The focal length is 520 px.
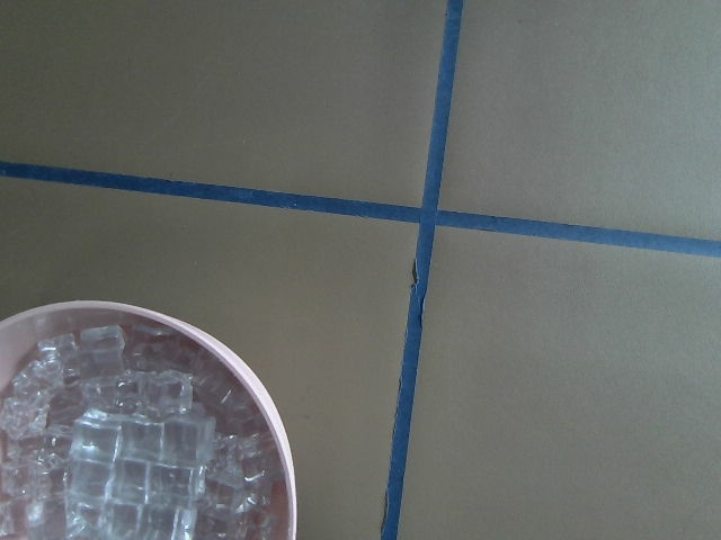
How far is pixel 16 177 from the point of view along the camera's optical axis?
35.5 cm

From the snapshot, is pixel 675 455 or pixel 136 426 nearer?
pixel 136 426

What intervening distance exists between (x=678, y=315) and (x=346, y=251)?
0.710 feet

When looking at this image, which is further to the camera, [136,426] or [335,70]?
[335,70]

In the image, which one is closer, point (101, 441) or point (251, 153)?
point (101, 441)

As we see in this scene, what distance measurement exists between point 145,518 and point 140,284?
0.145m

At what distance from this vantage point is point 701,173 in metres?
0.331

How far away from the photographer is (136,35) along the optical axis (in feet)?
1.150

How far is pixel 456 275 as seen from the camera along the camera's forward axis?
0.338 metres

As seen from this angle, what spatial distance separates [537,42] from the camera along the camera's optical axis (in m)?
0.336

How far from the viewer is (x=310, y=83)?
13.54 inches

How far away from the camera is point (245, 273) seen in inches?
13.60

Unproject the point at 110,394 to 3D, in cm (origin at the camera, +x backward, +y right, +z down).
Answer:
(-29.5, -14.2, 7.2)

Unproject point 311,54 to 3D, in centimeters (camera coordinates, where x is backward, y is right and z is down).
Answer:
(-34.4, -3.3, -14.1)

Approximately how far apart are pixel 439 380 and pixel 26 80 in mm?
346

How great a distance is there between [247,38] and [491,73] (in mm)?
163

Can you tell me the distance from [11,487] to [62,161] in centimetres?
20.7

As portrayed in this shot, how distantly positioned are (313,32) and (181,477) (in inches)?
11.25

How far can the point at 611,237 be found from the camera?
33.3 cm

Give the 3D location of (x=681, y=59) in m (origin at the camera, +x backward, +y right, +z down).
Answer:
(-0.331, 0.204, -0.134)

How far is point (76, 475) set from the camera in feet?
0.955
